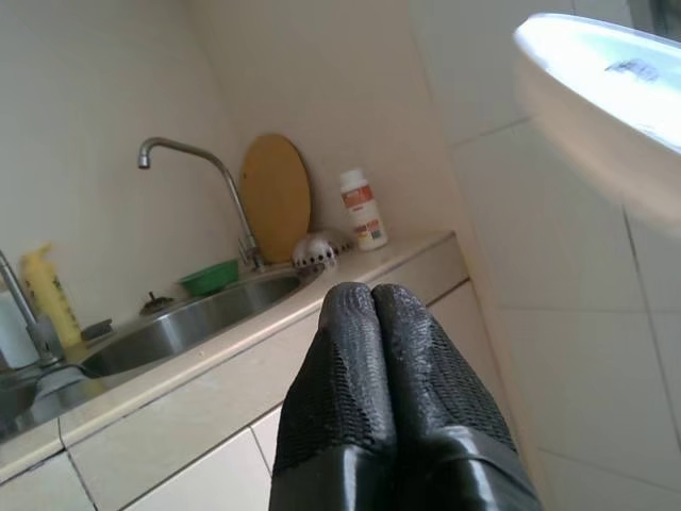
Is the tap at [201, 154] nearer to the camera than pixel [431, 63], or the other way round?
pixel [431, 63]

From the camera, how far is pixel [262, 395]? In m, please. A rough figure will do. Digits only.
0.46

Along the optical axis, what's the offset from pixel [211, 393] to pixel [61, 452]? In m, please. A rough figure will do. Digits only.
-0.08

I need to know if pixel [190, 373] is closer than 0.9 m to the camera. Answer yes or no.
yes

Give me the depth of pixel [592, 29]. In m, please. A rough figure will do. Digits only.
0.26

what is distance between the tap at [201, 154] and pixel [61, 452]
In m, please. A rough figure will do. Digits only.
0.68

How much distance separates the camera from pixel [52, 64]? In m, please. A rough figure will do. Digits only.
0.86

